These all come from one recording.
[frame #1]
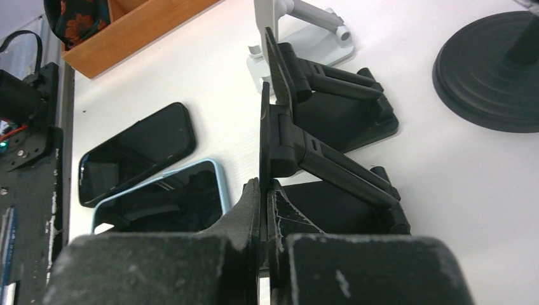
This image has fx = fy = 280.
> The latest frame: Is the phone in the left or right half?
left
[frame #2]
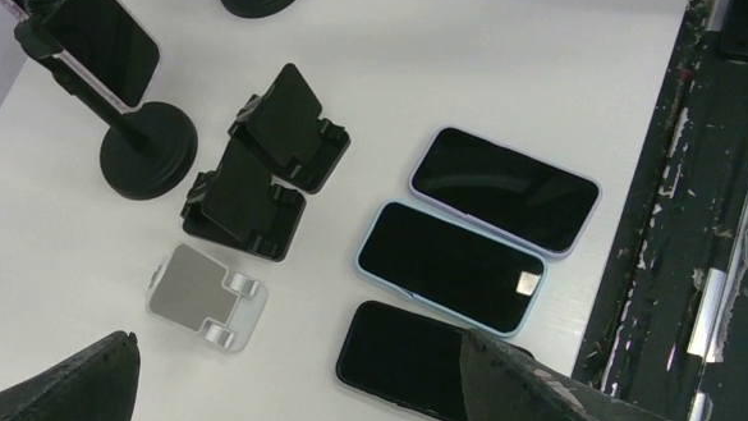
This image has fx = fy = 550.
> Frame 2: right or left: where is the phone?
right
